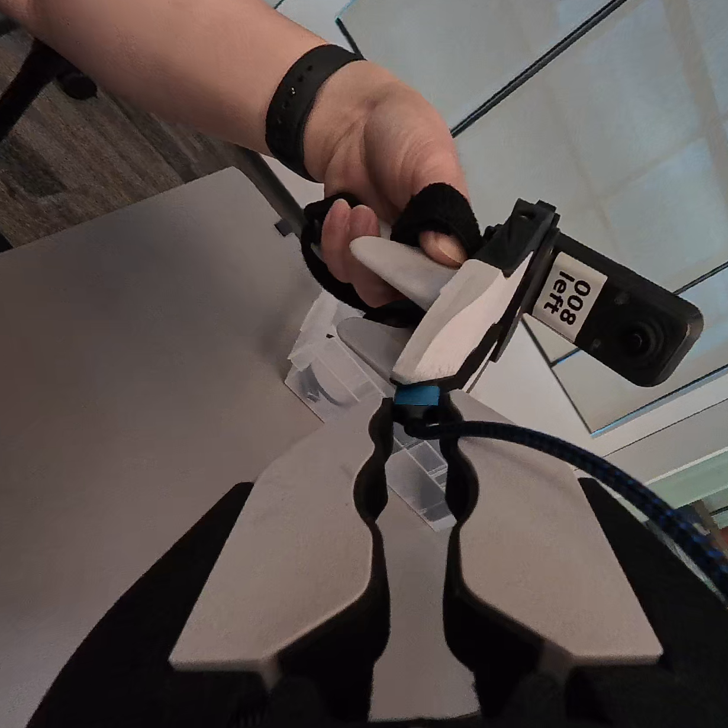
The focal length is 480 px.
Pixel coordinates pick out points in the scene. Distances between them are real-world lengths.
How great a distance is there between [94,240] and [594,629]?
1.384 ft

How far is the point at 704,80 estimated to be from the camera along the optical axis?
2430mm

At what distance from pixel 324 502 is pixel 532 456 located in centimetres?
4.5

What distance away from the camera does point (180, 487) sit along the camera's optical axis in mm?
320

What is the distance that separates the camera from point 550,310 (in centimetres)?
25.8

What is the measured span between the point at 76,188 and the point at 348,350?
1.490 metres

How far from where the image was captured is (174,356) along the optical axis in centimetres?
38.6

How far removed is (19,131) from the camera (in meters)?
1.547

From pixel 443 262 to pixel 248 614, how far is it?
0.477 ft

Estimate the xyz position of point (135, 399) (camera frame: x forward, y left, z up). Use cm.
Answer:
(33.5, 14.8, -2.6)

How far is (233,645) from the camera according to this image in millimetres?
64

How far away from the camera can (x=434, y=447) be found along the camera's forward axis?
1.596 ft

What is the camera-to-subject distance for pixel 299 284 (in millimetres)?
639

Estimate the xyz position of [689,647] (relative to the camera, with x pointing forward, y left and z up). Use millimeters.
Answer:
(55, -44, -38)

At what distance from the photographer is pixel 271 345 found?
505 mm

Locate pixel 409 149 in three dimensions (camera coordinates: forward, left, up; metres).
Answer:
(0.225, -0.022, 0.093)
